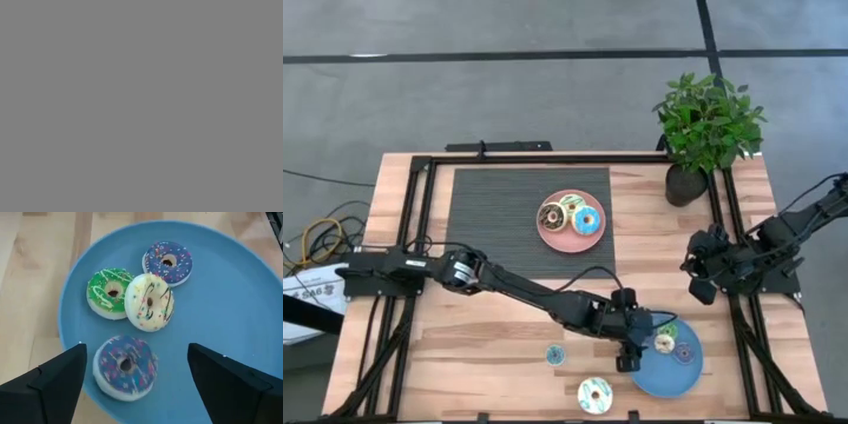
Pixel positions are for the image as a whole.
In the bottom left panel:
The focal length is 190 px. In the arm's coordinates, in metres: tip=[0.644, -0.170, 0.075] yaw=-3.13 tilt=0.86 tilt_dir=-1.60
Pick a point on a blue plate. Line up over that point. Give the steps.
Blue plate: at (238, 300)
Spot straight below the gripper: (132, 370)
Error right in the picture ≈ 0.104 m
Error up in the picture ≈ 0.070 m
Picture right, in the arm's axes = (cos(yaw), sin(yaw)) = (cos(-3.13), sin(-3.13)) = (-1.000, -0.012)
Picture up, in the arm's axes = (-sin(yaw), cos(yaw)) = (0.012, -1.000)
Move = error right * picture right + error up * picture up = 0.104 * (-1.000, -0.012) + 0.070 * (0.012, -1.000) = (-0.103, -0.071) m
Goal = tip + move = (0.644, -0.170) + (-0.103, -0.071) = (0.541, -0.241) m
Distance to move = sqrt((-0.103)^2 + (-0.071)^2) = 0.125 m
Lined up to begin with (within 0.02 m)? 0.125 >= 0.02, so no
